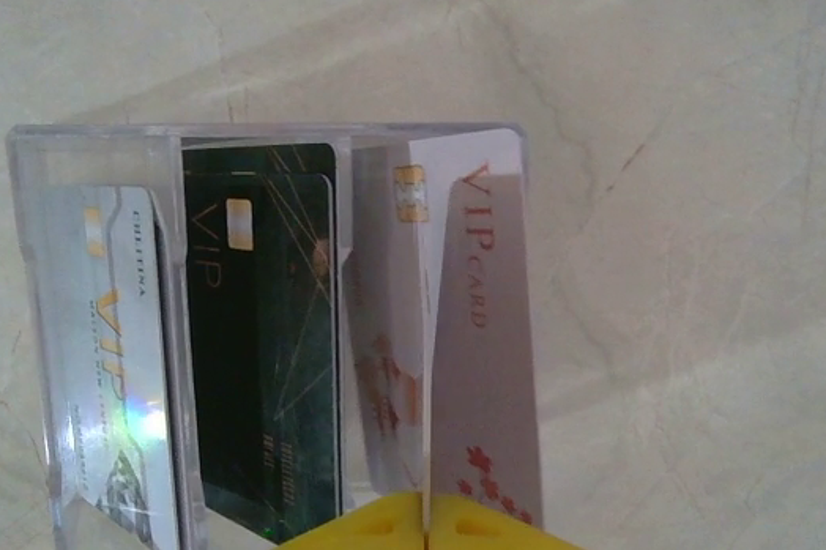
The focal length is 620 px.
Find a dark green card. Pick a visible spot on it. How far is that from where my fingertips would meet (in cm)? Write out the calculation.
Where the fingertips would meet: pixel (426, 530), depth ≈ 9.3 cm
Dark green card: pixel (259, 374), depth ≈ 13.6 cm
Forward = object depth - fingertip depth = 13.6 - 9.3 = 4.3 cm
Right of the fingertips ≈ -3.6 cm
Down from the fingertips ≈ -1.8 cm
Total distance = √(forward² + right² + down²) = √(4.3² + (-3.6)² + (-1.8)²) = 5.9 cm
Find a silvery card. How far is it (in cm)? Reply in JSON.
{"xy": [117, 374], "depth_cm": 14.2}
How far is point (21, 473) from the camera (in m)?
0.178
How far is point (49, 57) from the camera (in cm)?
15.9
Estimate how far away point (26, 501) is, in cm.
18.0
